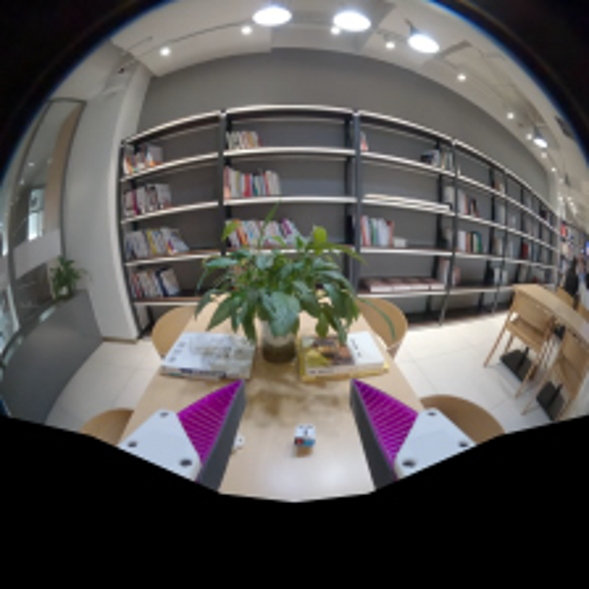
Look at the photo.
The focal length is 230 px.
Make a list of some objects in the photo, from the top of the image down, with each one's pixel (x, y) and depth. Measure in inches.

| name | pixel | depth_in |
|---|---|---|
| wooden chair | [390, 311] | 37.6 |
| wooden chair | [166, 327] | 34.8 |
| yellow book | [319, 358] | 22.2 |
| small cube | [303, 435] | 13.4 |
| wooden table | [266, 464] | 12.7 |

